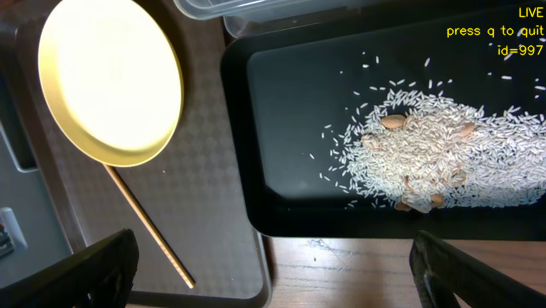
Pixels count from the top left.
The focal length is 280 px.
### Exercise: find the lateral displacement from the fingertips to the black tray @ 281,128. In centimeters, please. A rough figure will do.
right 1 centimeter

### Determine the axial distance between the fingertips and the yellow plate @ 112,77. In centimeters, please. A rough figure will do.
25 centimeters

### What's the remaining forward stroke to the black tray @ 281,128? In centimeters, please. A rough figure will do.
19 centimeters

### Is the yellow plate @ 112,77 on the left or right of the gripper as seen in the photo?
left

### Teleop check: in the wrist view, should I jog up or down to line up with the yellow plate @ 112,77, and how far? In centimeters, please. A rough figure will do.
up 2 centimeters

